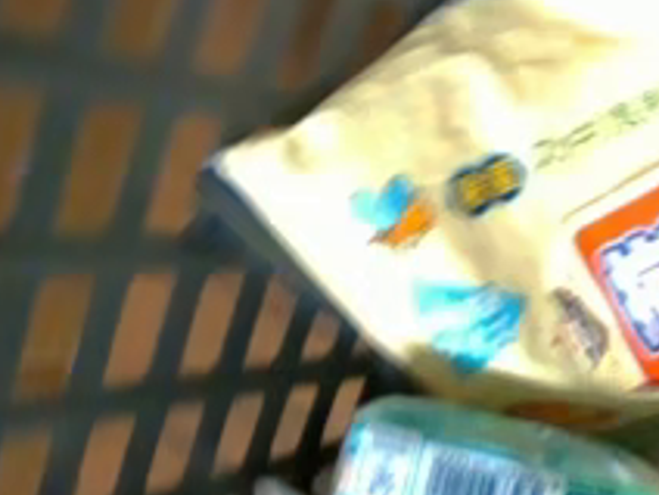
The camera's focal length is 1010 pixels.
the spot at 520,104 distance from viewpoint: 24cm
sensor-to-spot at 225,315 distance: 25cm
depth of the spot at 135,70: 20cm
the spot at 657,210 distance to camera: 23cm
the spot at 573,287 camera range: 24cm
d(the spot at 657,210, the spot at 573,287): 3cm
camera range to the spot at 477,334: 24cm
viewer distance to the spot at 334,291: 24cm
